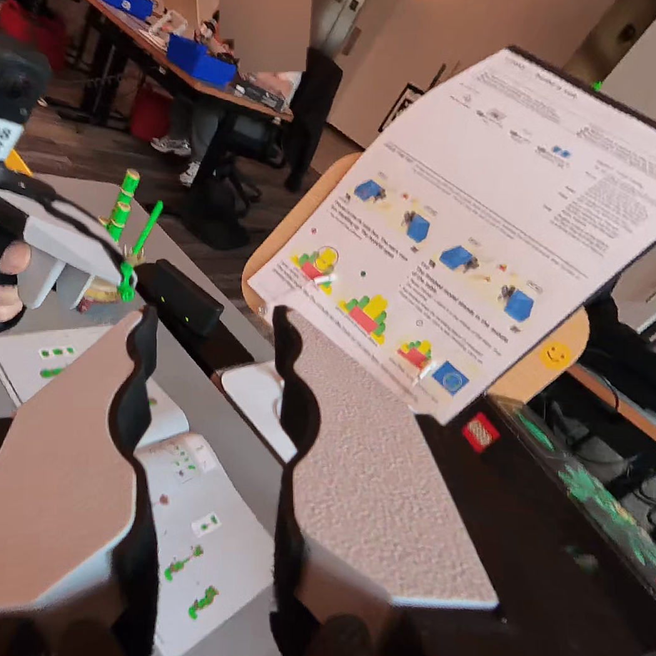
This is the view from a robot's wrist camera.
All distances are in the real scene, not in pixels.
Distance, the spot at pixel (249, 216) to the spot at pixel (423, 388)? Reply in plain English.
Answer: About 302.4 centimeters, straight-line.
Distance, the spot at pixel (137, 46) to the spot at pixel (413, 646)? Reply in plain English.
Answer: About 312.5 centimeters, straight-line.
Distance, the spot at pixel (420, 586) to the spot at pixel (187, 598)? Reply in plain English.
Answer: About 43.4 centimeters, straight-line.
